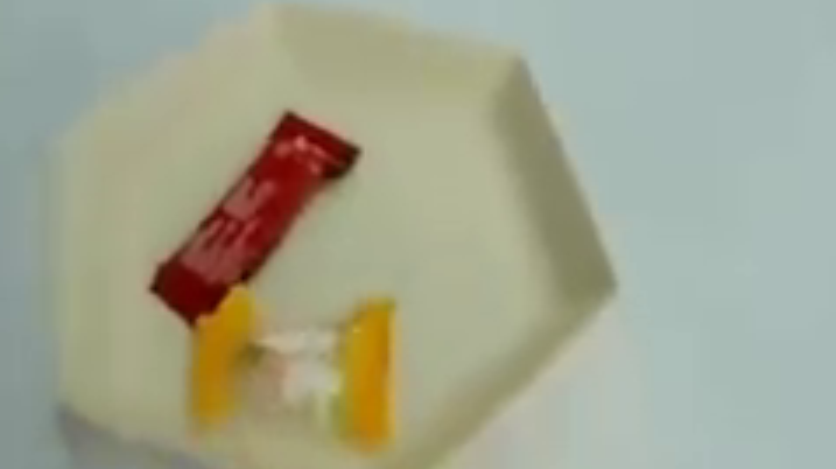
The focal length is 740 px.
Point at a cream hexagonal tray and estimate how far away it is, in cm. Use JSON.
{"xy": [456, 218], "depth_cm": 29.8}
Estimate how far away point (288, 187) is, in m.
0.290
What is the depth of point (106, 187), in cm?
29.5
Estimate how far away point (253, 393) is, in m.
0.245
